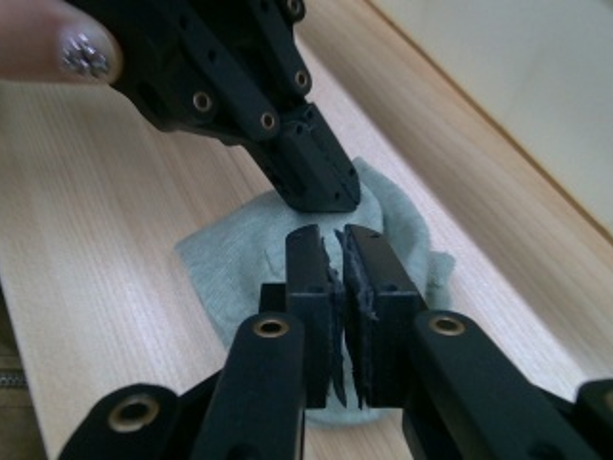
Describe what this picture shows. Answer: Two black grippers are positioned over a crumpled grey-green piece of fabric on a light wood-grain surface, with a person's fingertip at the upper left.
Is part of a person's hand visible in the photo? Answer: Yes, a fingertip with a decorated nail can be seen.
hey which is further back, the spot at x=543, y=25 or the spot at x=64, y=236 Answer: The spot at x=64, y=236 is the more distant one.
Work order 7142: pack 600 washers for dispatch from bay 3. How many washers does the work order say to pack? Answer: The work order says to pack 600 washers.
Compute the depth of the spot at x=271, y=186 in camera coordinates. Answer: Roughly 181mm from the viewpoint.
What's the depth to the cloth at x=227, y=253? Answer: 139mm or so.
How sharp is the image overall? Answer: Slightly soft and grainy
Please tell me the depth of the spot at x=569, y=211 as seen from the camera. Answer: Maybe 169mm.
